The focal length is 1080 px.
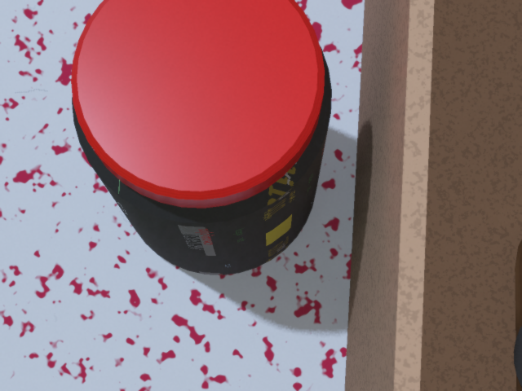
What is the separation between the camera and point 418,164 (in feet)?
0.826

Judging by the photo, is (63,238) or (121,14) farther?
(63,238)

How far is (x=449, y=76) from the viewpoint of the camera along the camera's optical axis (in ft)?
1.414

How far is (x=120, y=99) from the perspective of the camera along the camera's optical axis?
0.967 ft

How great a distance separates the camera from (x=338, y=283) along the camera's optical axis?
0.417 m

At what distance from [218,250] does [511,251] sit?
12.6 centimetres

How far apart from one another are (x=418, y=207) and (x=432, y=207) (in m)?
0.173

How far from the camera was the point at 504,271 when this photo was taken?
0.414 metres

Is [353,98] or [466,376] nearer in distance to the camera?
[466,376]

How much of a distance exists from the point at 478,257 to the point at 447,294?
0.063ft

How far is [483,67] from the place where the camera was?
0.432m

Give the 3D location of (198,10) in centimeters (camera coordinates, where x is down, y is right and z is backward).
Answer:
(-5.2, -1.7, -30.0)

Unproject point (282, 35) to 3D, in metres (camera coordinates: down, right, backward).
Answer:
(-0.044, 0.006, -0.298)

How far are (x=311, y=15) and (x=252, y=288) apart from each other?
11.5 cm

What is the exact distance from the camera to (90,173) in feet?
1.401

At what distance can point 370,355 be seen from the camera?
30.5 centimetres

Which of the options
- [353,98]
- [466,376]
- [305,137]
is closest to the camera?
[305,137]

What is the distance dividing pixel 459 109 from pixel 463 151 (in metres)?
0.017

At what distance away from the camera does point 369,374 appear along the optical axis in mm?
306

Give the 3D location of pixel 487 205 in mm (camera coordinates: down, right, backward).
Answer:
(4, 88, -420)

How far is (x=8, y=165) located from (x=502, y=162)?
0.640ft

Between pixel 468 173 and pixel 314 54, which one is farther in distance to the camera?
pixel 468 173

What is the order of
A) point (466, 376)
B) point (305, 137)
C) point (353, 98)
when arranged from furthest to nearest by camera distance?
1. point (353, 98)
2. point (466, 376)
3. point (305, 137)
